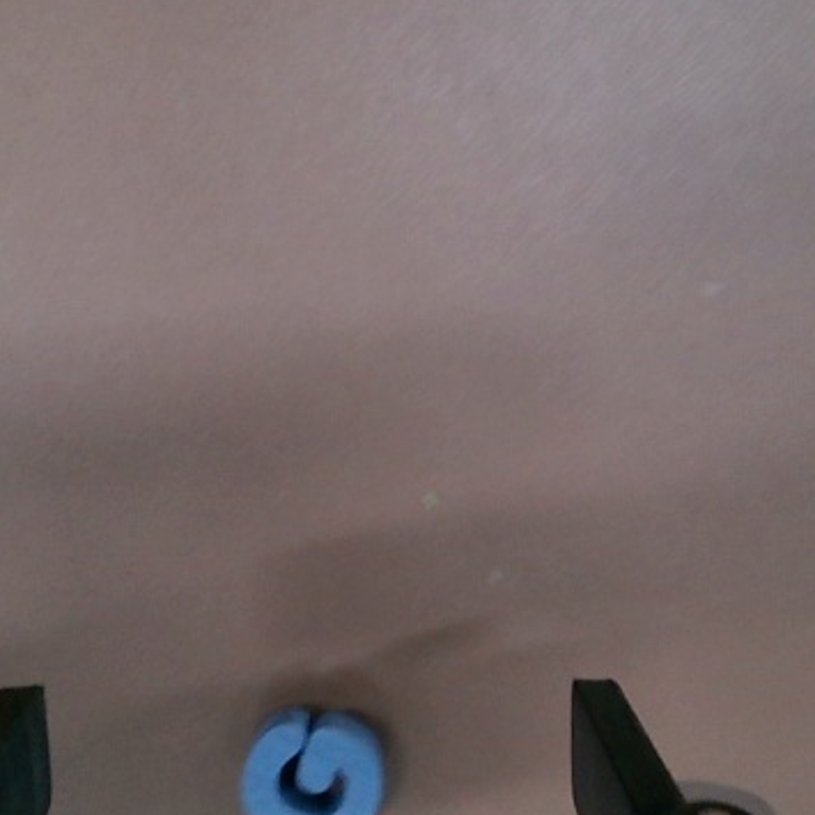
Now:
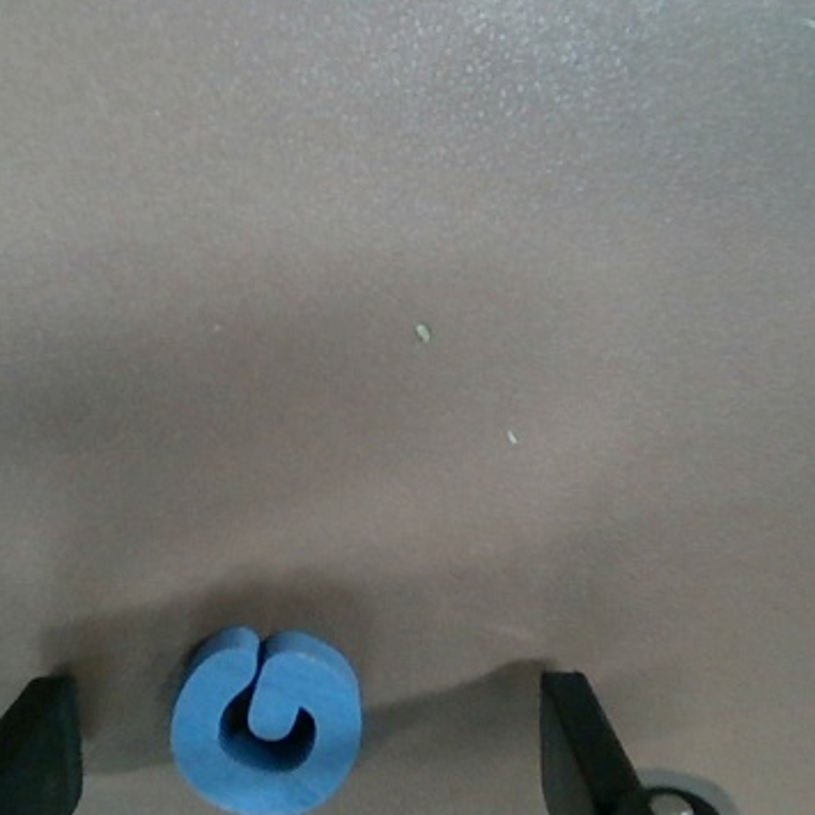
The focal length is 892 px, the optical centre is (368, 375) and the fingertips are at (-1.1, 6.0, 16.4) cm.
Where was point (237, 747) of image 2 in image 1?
[289, 797]
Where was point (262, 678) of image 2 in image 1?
[309, 746]
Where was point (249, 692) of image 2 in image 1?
[298, 756]
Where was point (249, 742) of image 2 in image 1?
[297, 794]
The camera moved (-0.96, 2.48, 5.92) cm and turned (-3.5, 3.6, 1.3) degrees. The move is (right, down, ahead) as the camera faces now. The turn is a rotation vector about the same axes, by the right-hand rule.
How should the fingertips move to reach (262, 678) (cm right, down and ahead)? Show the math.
Match in image 1: (309, 746)
Lens distortion: too large to triangulate
Depth by eye: about 14.0 cm
Right of the camera = (x - centre x) * depth / focal length = (262 - 368) * 14.0 / 892 = -1.7 cm
Down from the camera = (y - centre y) * depth / focal length = (678 - 375) * 14.0 / 892 = 4.8 cm
From the fingertips = (right, down, depth) - fingertips = (-1.7, 4.8, 14.0) - (-1.1, 6.0, 16.4) = (-0.6, -1.2, -2.4) cm
Would closing now pinch that exact spot? maybe
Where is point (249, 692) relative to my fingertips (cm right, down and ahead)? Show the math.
Match in image 1: (298, 756)
Lens distortion: small, but the parallax is too slight for a reliable depth
Depth by eye: about 14.5 cm
Right of the camera = (x - centre x) * depth / focal length = (249 - 368) * 14.5 / 892 = -1.9 cm
Down from the camera = (y - centre y) * depth / focal length = (692 - 375) * 14.5 / 892 = 5.2 cm
From the fingertips = (right, down, depth) - fingertips = (-1.9, 5.2, 14.5) - (-1.1, 6.0, 16.4) = (-0.8, -0.8, -1.9) cm
Would closing now pinch that exact spot? maybe
